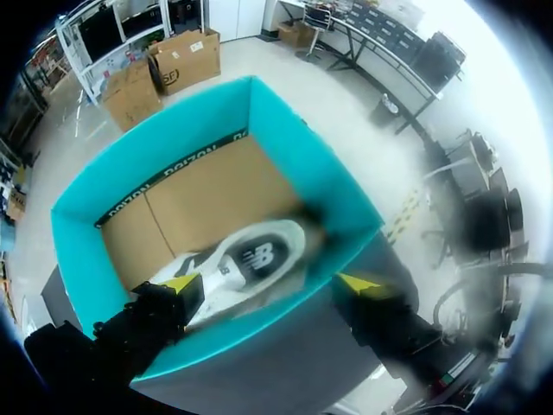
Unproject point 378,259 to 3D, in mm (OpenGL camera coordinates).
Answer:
(240, -114, -343)

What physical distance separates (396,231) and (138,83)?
235.6 centimetres

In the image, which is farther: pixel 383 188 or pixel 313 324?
pixel 383 188

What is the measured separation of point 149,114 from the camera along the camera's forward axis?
1157 mm

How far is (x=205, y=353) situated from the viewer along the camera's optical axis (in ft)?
0.44

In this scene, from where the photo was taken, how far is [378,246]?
1.147ft

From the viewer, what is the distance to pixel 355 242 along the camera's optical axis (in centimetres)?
21.0

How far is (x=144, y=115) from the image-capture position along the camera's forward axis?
1.13m

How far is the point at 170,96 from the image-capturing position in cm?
130.6

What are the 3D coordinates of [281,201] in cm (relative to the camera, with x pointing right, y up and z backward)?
(1.9, 1.2, -33.5)

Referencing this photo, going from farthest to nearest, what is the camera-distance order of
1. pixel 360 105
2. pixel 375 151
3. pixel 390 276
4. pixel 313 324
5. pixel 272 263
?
pixel 360 105 > pixel 375 151 > pixel 390 276 > pixel 313 324 > pixel 272 263

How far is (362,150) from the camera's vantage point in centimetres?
143.7

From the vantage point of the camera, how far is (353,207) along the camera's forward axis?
8.73 inches

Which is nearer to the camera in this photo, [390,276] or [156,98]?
[390,276]

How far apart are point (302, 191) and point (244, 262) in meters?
0.16

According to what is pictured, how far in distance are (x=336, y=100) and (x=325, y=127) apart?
1.586 ft

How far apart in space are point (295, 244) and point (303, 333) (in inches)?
8.09

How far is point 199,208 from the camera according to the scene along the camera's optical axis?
0.31 meters

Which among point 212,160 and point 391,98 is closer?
point 212,160

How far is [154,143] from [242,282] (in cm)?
23.9

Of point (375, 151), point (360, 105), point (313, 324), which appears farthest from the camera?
point (360, 105)

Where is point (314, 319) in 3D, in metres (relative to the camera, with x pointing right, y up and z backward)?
(0.083, -0.209, -0.292)

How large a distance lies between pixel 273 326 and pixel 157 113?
0.39m
